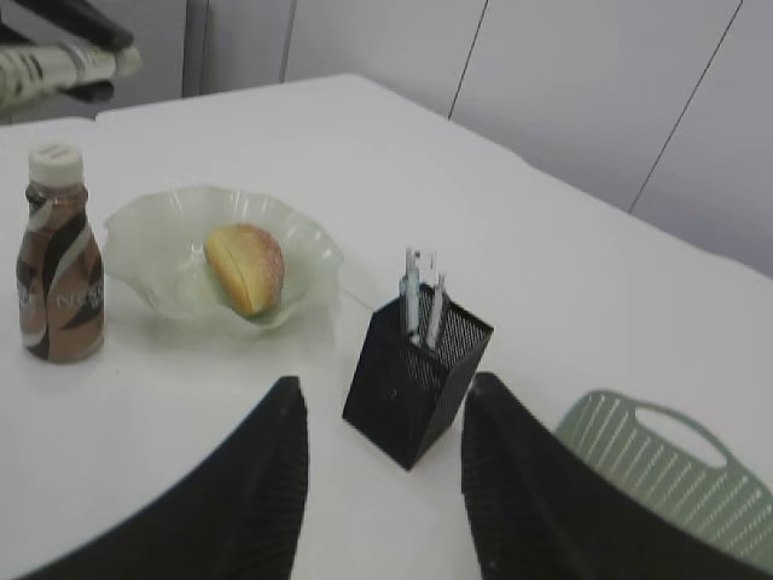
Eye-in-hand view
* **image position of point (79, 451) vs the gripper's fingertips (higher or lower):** lower
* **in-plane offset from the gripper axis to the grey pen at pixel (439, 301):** 5.0 cm to the right, then 14.7 cm down
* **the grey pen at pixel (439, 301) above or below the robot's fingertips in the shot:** above
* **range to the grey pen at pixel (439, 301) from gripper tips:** 35.3 cm
